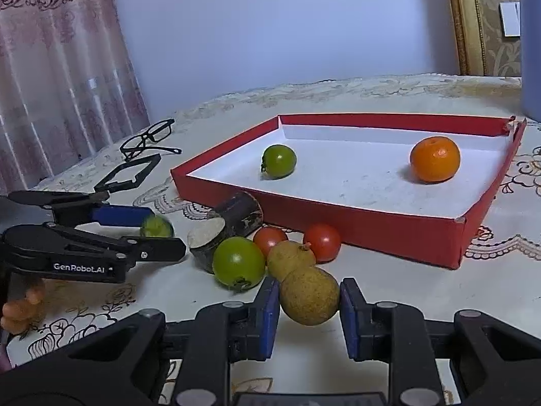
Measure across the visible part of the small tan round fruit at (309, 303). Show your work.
Physical size ≈ 2.1 cm
Edges: (309, 267), (309, 325)
Size in pixels = 325 - 267 = 58 px
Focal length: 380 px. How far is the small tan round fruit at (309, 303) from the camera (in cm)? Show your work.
Depth = focal length * physical size / size in pixels = 380 * 2.1 / 58 = 13.8 cm
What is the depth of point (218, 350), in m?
0.072
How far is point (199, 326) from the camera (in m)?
0.082
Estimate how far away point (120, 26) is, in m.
1.326
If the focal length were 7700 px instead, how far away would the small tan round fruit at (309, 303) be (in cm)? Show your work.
Depth = focal length * physical size / size in pixels = 7700 * 2.1 / 58 = 278.8 cm
